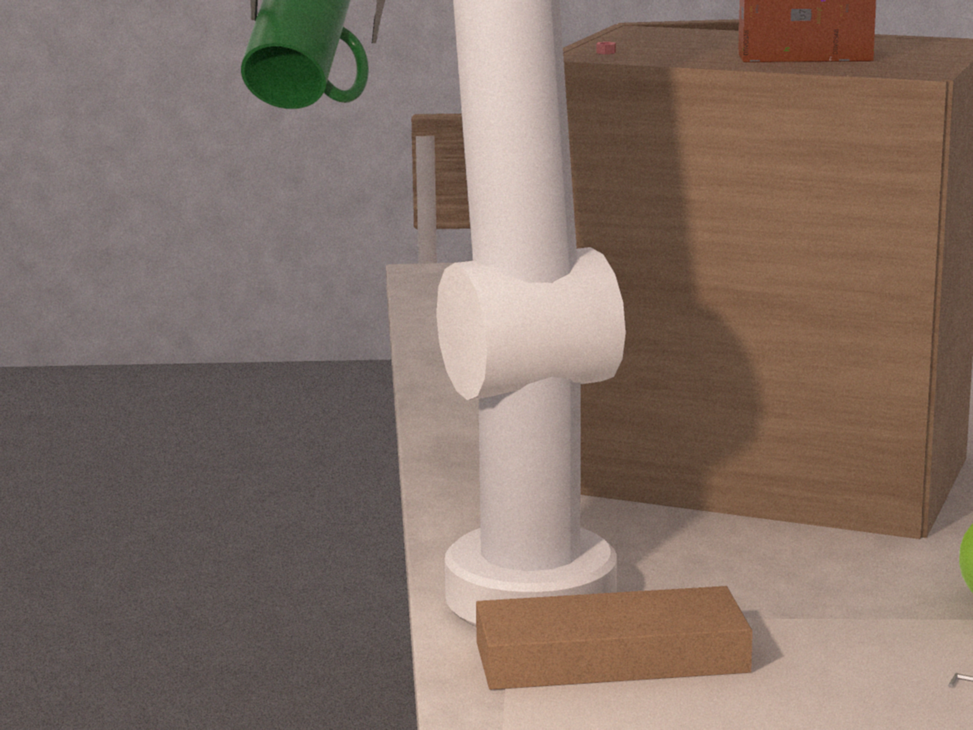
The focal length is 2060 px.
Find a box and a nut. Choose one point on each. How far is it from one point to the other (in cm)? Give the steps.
Box: pixel (612, 637), depth ≈ 121.4 cm
Nut: pixel (606, 48), depth ≈ 144.7 cm
Difference in the image plane ≈ 38.3 cm
Depth difference = 144.7 − 121.4 = 23.3 cm
Total distance = √(difference in the image plane² + depth difference²) = √(38.3² + 23.3²) = 44.8 cm
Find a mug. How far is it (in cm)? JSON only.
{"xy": [293, 69], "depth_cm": 163.2}
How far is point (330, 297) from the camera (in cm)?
468.7
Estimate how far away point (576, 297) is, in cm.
124.5
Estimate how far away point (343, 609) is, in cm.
342.6
